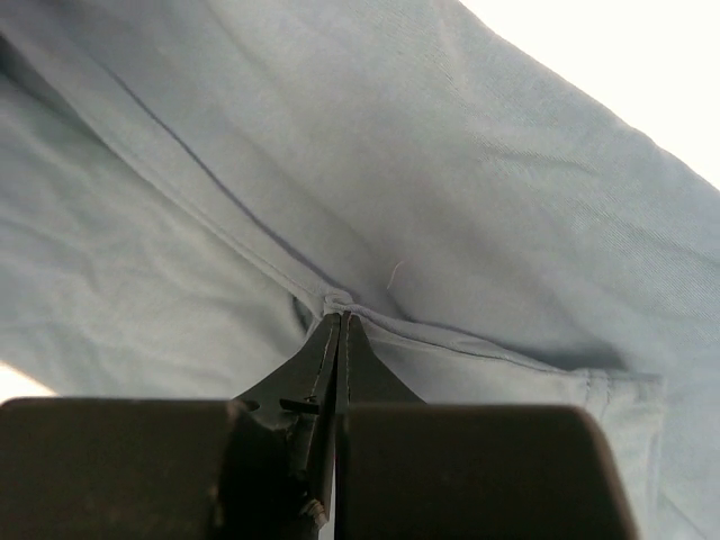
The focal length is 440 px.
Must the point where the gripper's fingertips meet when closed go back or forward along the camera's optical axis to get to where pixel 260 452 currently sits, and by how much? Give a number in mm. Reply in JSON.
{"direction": "back", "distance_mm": 104}

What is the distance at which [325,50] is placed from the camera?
5.98 inches

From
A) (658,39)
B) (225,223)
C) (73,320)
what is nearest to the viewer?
(658,39)

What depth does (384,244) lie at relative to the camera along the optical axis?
17.5 centimetres

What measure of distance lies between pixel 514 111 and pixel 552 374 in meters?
0.104

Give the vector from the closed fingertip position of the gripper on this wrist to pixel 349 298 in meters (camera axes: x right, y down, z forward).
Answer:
(0.002, -0.008, 0.032)

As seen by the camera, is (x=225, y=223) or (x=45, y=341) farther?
(x=45, y=341)

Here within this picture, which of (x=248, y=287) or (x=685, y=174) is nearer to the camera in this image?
(x=685, y=174)

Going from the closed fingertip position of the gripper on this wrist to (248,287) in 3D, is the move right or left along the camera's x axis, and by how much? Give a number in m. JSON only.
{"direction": "left", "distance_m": 0.042}

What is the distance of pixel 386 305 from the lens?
183mm

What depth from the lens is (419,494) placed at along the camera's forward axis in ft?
0.097

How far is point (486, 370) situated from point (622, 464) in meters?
0.076

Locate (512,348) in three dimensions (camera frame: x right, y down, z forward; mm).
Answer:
(63, 29, 181)

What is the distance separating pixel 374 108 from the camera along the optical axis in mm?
159

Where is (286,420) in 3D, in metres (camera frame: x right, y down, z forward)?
(-0.011, 0.021, 0.065)

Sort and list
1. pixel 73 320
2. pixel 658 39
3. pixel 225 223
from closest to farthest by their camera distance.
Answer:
pixel 658 39 → pixel 225 223 → pixel 73 320

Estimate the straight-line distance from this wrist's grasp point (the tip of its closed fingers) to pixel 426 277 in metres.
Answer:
0.046

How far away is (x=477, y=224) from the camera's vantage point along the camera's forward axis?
168 millimetres

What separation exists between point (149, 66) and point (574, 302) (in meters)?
0.187

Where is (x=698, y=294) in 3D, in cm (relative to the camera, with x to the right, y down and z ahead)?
(12.8, 0.7, 16.5)

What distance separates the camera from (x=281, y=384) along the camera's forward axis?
8.7 centimetres

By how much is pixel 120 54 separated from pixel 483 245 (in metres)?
0.156

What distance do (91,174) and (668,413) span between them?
26.0cm

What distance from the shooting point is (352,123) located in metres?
0.161

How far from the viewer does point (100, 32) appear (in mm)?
162

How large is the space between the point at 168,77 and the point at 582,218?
0.538 ft
